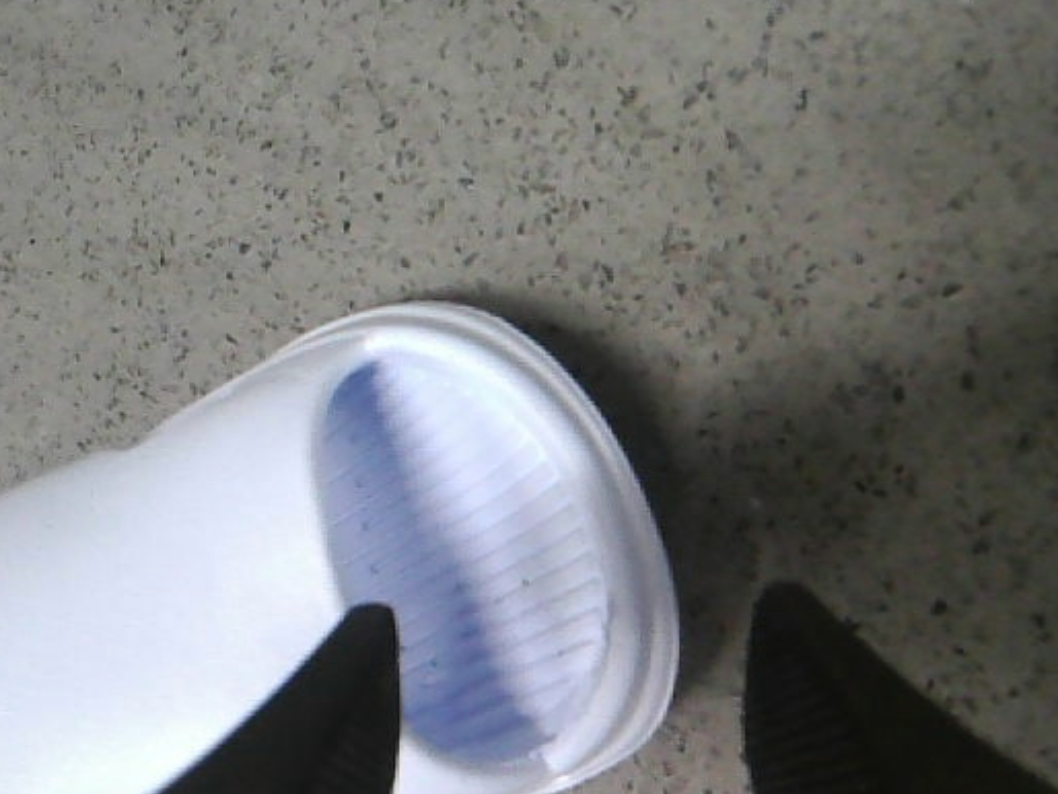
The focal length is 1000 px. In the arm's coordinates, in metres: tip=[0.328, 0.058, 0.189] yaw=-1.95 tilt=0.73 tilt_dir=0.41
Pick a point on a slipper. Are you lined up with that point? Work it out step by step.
Slipper: pixel (410, 461)
Spot straight below the gripper: (783, 617)
Offset right in the picture ~ -0.062 m
Offset up in the picture ~ 0.029 m
Picture right, in the arm's axes = (cos(yaw), sin(yaw)) = (cos(-1.95), sin(-1.95)) = (-0.370, -0.929)
Picture up, in the arm's axes = (-sin(yaw), cos(yaw)) = (0.929, -0.370)
Move = offset right * picture right + offset up * picture up = -0.062 * (-0.370, -0.929) + 0.029 * (0.929, -0.370) = (0.050, 0.047) m
Goal = tip + move = (0.328, 0.058) + (0.050, 0.047) = (0.378, 0.105) m
Distance to move = sqrt(0.050**2 + 0.047**2) = 0.069 m
Lined up (within 0.02 m)? 0.069 >= 0.02, so no
